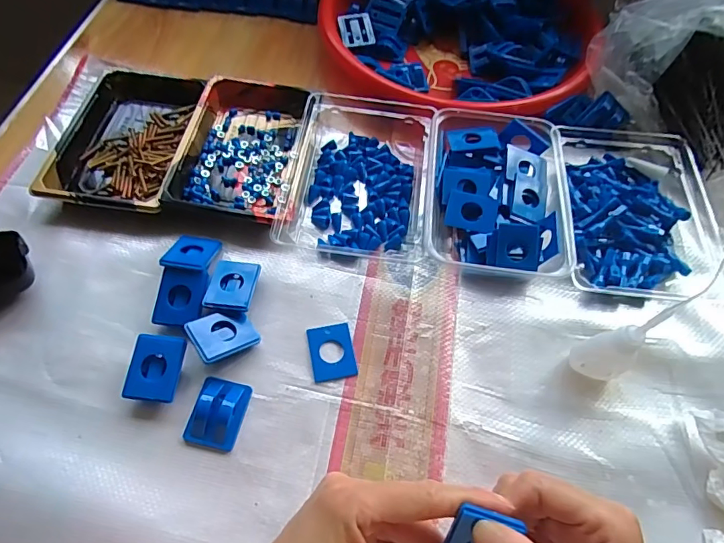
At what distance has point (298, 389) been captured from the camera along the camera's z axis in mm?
336

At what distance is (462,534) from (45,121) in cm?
50.2

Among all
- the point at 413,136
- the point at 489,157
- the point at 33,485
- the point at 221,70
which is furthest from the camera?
the point at 221,70

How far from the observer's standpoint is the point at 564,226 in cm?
38.4

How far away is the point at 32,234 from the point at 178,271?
0.451 ft

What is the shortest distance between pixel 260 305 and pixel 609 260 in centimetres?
28.2

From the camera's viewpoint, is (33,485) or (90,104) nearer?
(33,485)

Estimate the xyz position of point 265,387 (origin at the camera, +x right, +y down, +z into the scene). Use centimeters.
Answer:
(-6.8, 8.2, 33.5)

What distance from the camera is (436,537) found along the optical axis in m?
0.25

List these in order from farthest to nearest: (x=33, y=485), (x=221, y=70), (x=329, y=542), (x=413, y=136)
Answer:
(x=221, y=70) → (x=413, y=136) → (x=33, y=485) → (x=329, y=542)

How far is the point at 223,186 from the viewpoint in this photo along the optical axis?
421 millimetres

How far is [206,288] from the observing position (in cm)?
35.4

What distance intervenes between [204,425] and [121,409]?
6.1 centimetres

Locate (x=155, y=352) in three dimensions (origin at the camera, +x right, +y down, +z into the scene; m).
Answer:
(-0.144, 0.057, 0.328)

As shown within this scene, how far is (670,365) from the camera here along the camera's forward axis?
35.6cm

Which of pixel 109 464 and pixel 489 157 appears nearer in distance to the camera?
pixel 109 464

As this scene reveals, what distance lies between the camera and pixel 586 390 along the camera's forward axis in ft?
1.14

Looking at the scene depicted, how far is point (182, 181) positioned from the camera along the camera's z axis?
0.41 metres

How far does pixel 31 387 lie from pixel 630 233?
0.47m

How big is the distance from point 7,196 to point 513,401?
0.45m

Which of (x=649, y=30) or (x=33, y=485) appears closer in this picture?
(x=33, y=485)

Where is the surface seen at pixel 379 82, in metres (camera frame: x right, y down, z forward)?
(0.017, -0.188, 0.472)

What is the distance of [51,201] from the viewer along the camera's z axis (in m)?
0.40
